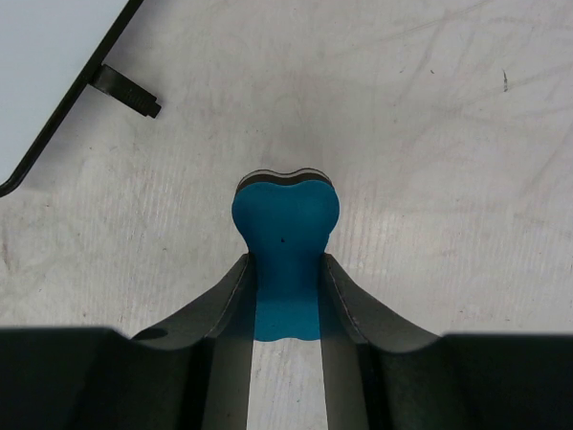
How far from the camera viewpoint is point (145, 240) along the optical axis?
24.1cm

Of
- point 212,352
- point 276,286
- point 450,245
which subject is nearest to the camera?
point 212,352

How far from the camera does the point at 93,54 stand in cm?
20.6

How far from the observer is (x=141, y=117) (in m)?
0.24

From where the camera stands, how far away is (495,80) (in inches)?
9.34

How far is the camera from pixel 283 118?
23.9 centimetres

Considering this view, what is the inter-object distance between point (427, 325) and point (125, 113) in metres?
0.23

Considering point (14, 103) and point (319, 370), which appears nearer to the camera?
point (14, 103)

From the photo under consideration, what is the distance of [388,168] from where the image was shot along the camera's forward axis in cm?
23.5

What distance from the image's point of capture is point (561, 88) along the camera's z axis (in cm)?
23.6

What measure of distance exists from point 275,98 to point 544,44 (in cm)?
17.5

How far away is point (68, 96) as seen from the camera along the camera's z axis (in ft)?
0.68

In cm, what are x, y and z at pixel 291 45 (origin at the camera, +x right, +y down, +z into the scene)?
(0.3, -10.8, 23.9)

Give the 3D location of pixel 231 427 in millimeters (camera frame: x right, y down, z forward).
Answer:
(-12, 47, 81)

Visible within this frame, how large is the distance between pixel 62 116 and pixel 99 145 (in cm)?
3.2

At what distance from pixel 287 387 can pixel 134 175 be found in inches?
6.66

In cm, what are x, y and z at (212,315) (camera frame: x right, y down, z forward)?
(-1.7, 2.3, 8.6)

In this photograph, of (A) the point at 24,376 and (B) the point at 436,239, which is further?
(B) the point at 436,239

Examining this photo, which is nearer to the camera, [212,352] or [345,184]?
[212,352]

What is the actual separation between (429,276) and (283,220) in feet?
0.46

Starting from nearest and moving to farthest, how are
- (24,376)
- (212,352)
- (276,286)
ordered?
(24,376) < (212,352) < (276,286)

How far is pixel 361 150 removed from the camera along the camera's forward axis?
237 millimetres

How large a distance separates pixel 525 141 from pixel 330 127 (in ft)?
0.41
